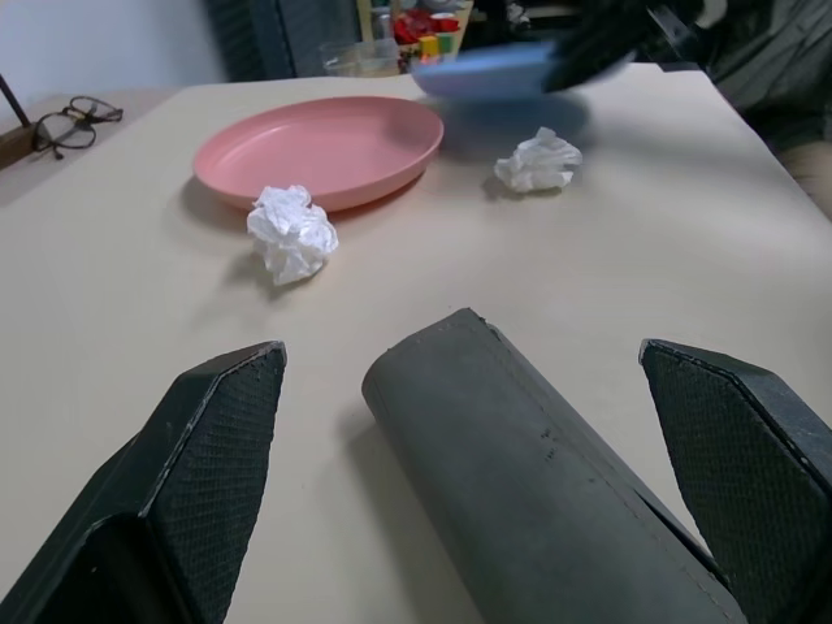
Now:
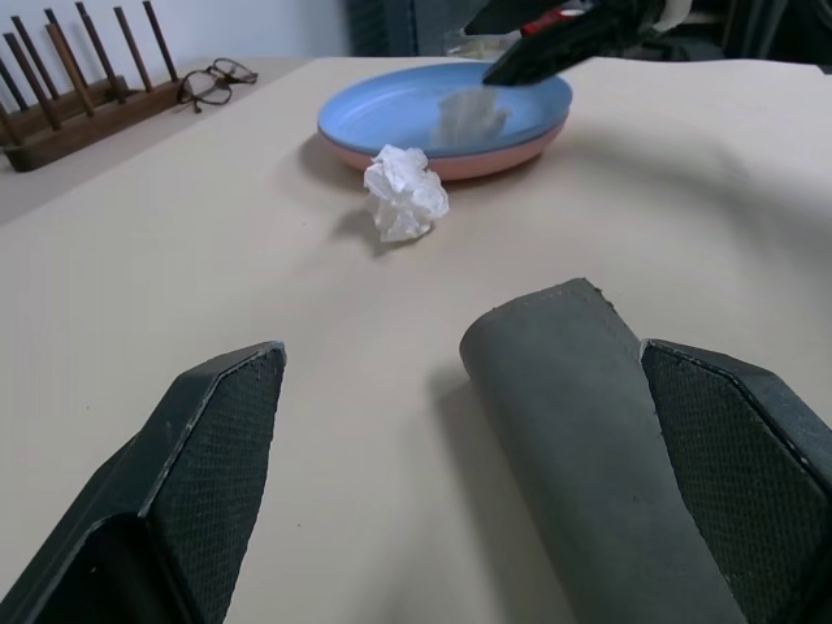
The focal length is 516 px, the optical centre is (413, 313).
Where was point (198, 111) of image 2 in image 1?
[59, 157]
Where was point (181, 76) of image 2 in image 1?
[33, 120]
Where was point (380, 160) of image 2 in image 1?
[261, 204]
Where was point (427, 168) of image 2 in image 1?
[310, 204]
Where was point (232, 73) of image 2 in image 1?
[92, 112]
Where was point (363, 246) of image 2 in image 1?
[257, 291]
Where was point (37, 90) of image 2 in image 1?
out of view
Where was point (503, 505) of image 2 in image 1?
[422, 542]
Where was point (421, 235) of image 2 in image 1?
[314, 273]
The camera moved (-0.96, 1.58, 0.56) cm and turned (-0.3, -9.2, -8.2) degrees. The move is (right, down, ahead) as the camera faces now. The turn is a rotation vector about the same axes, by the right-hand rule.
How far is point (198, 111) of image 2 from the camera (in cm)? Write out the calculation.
In image 1: (59, 157)
Lens distortion: small
Corrected for the turn = (59, 157) rotated by (0.3, 9.2, 8.2) degrees = (192, 128)
Parallax in y = 128 - 111 = 17 px
Pixels from centre = 128 - 313 = -185 px
Depth = (focal length * move down - pixels from centre * move ahead) / parallax = (516 * 1.58 - (-185) * 0.56) / 17 = (815.28 - (-103.6)) / 17 = 918.88 / 17 = 54.1 cm
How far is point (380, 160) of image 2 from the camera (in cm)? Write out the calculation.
In image 1: (261, 204)
Lens distortion: small
Corrected for the turn = (261, 204) rotated by (0.3, 9.2, 8.2) degrees = (364, 190)
Parallax in y = 190 - 160 = 30 px
Pixels from centre = 190 - 313 = -123 px
Depth = (focal length * move down - pixels from centre * move ahead) / parallax = (516 * 1.58 - (-123) * 0.56) / 30 = (815.28 - (-68.88)) / 30 = 884.16 / 30 = 29.5 cm
